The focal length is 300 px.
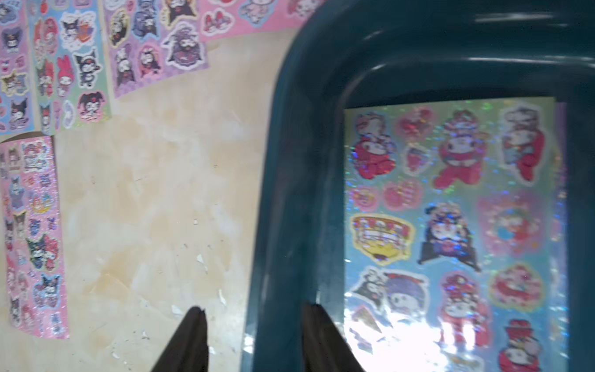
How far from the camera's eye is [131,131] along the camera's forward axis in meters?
0.21

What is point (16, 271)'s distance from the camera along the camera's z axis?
0.26 meters

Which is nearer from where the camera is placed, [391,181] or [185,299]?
[391,181]

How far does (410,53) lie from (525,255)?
0.318ft

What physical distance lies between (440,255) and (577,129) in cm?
7.2

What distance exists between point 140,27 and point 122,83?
0.137 ft

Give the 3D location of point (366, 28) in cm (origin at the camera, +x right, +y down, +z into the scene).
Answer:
(2.8, -6.1, 12.1)

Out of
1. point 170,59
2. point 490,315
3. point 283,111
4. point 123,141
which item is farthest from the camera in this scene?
point 123,141

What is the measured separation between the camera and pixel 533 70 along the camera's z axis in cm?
13.8

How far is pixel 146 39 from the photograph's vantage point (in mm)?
189

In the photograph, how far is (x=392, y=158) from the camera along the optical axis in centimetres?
15.5

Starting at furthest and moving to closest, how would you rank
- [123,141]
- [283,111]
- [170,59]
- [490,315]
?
1. [123,141]
2. [170,59]
3. [490,315]
4. [283,111]

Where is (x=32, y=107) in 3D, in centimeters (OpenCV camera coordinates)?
(-24.0, -6.5, 23.0)

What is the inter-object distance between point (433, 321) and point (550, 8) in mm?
129

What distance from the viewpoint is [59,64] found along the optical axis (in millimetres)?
214

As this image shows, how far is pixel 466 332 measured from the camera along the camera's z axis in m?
0.16

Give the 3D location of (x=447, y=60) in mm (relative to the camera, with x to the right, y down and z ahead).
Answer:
(69, -56, 145)

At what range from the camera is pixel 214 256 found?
19.9 centimetres

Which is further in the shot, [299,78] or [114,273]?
[114,273]

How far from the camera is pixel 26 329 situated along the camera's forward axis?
0.26m

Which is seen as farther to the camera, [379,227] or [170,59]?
[170,59]

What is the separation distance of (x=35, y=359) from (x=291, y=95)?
347 millimetres

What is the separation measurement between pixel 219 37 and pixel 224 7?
1.8 cm
